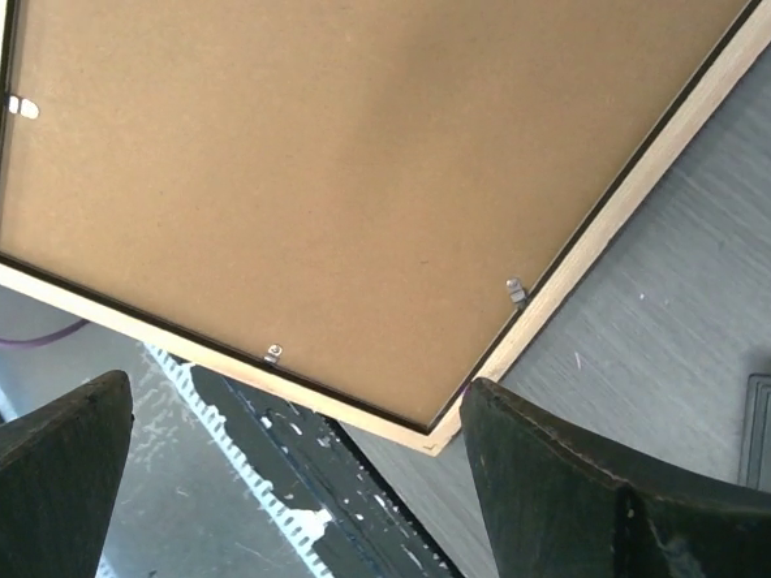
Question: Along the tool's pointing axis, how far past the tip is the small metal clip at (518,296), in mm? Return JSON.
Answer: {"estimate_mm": 131}

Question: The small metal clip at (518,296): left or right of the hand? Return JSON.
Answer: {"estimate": "right"}

